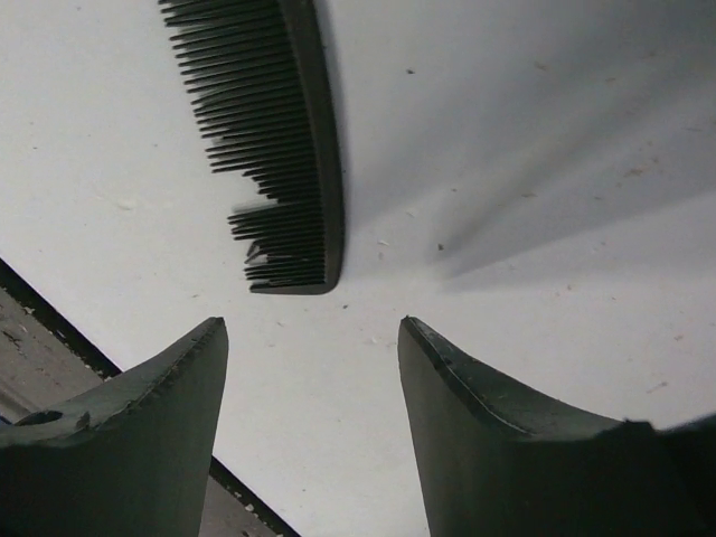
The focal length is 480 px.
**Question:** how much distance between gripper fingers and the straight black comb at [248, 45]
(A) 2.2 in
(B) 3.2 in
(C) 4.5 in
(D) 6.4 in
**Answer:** B

